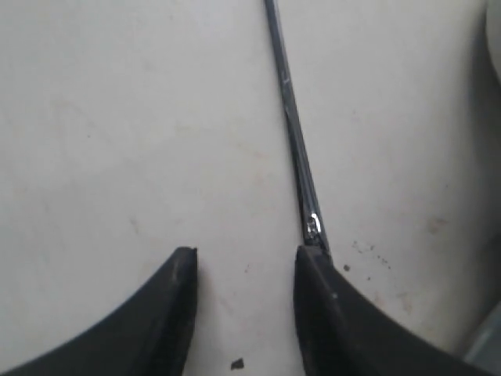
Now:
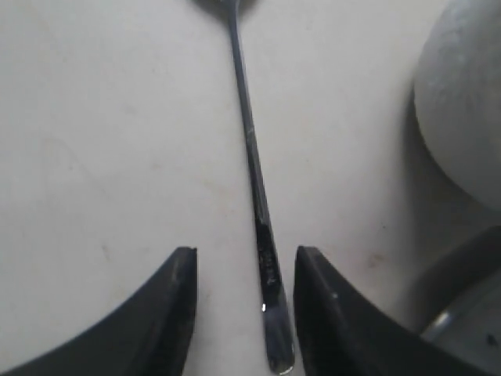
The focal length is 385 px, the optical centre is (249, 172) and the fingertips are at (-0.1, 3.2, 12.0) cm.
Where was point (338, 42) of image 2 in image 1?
out of view
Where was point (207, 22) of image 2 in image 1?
out of view
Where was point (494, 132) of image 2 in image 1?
out of view
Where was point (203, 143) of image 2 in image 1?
[233, 99]
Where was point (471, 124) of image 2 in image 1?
out of view
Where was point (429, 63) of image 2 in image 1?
out of view
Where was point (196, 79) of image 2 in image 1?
[221, 25]
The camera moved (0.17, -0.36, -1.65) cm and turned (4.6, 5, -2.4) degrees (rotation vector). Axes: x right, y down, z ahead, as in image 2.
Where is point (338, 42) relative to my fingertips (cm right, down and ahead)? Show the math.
Match in image 1: out of view, so can't triangulate
Estimated depth ≈ 15.0 cm
Right of the camera = (x − centre x) × depth ÷ focal length = (338 − 249) × 15.0 ÷ 385 = 3.5 cm
Down from the camera = (y − centre y) × depth ÷ focal length = (42 − 172) × 15.0 ÷ 385 = -5.1 cm
From the fingertips = (right, down, depth) − fingertips = (3.5, -5.1, 15.0) − (-0.1, 3.2, 12.0) = (3.6, -8.3, 3.0) cm
Would the fingertips close on that exact spot? no
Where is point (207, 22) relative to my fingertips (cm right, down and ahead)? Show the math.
Match in image 1: out of view, so can't triangulate
Estimated depth ≈ 14.5 cm
Right of the camera = (x − centre x) × depth ÷ focal length = (207 − 249) × 14.5 ÷ 385 = -1.6 cm
Down from the camera = (y − centre y) × depth ÷ focal length = (22 − 172) × 14.5 ÷ 385 = -5.6 cm
From the fingertips = (right, down, depth) − fingertips = (-1.6, -5.6, 14.5) − (-0.1, 3.2, 12.0) = (-1.5, -8.8, 2.5) cm
Would the fingertips close on that exact spot? no
